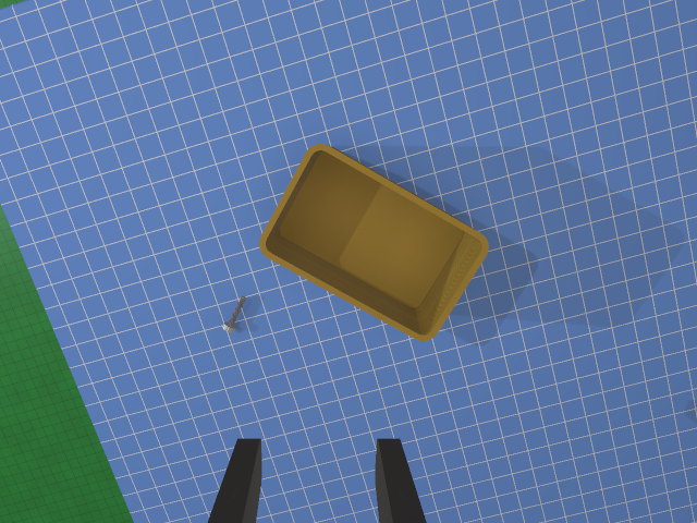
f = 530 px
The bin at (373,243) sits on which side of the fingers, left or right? Right.
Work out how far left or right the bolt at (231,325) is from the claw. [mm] Left by 89 millimetres.
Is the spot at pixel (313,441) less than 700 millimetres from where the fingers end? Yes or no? Yes.
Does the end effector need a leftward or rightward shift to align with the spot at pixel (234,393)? Left.
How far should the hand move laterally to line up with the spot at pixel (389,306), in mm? Right by 55 millimetres.
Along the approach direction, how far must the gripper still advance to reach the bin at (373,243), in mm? 359 millimetres.
